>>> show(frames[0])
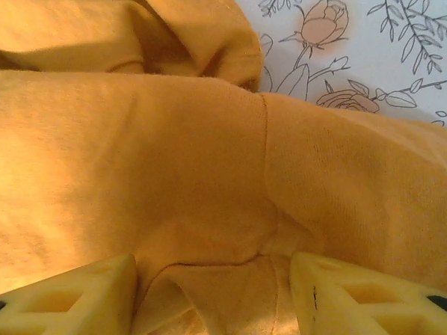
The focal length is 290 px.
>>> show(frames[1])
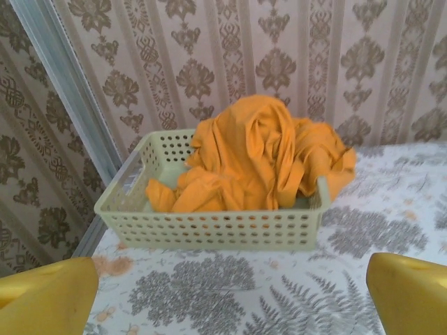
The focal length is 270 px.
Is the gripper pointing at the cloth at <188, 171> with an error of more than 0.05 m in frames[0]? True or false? False.
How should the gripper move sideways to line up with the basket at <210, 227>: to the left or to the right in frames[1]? Left.
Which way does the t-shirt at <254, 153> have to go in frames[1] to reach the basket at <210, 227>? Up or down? Down.
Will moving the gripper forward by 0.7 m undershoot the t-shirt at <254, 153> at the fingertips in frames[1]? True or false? False.
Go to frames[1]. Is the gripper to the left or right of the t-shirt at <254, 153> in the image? Left.
